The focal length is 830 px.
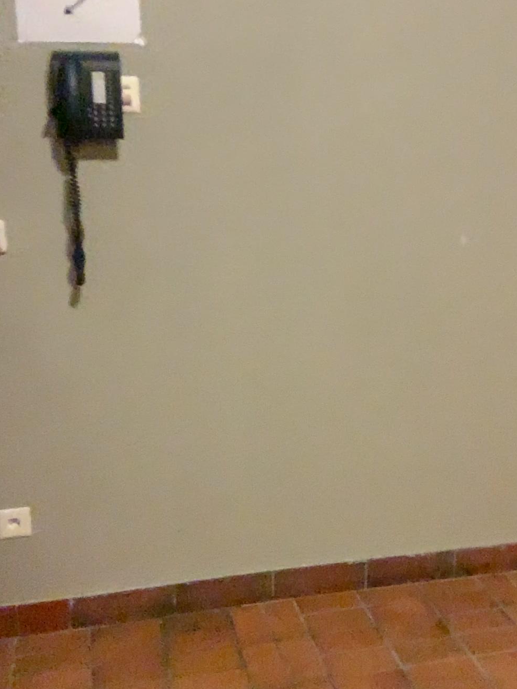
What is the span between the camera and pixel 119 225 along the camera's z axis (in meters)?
2.21

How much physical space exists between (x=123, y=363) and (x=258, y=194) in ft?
1.94

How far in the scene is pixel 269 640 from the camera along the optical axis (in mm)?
2352

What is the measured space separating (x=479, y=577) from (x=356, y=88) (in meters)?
1.55

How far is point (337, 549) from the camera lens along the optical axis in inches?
102

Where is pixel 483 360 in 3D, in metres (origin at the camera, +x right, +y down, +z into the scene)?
(0.69, 0.05, 2.54)

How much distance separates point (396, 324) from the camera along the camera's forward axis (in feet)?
8.02

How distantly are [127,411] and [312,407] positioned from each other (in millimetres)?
538

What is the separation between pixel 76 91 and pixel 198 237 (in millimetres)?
484

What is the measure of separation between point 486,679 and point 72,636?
3.73 ft

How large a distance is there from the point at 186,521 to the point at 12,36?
1.39 m

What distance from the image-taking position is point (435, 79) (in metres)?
2.29

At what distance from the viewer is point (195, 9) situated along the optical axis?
2111 millimetres

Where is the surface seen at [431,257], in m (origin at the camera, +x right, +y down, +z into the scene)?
(0.50, -0.25, 2.42)

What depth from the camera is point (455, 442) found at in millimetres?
2589

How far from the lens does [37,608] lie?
7.96 feet

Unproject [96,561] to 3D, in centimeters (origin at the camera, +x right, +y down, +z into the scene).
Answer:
(-47, 63, 243)

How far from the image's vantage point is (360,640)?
2.35 m
